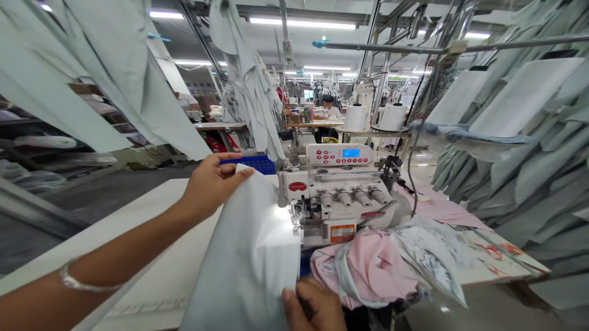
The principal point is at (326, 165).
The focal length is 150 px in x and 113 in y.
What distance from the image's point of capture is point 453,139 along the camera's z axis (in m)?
0.34

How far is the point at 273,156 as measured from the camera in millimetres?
1059

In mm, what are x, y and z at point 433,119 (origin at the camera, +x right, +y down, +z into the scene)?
(319, -182, 436)

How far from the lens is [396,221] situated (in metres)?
0.38

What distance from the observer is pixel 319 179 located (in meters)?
0.30

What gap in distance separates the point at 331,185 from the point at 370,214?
0.447 feet

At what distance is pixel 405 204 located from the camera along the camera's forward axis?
0.37 m

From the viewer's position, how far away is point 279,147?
3.399 feet

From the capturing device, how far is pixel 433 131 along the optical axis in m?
0.40

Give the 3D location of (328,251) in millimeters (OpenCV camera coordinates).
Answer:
(5, 240, 312)

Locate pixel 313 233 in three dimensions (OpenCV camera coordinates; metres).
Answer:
(-0.027, 0.197, 0.322)

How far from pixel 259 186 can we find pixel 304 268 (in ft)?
0.92

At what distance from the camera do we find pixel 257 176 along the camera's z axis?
0.28m

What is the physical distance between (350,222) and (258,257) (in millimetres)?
184

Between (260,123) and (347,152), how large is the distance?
30.29 inches

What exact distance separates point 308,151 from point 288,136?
81.63 inches

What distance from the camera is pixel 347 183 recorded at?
297 millimetres
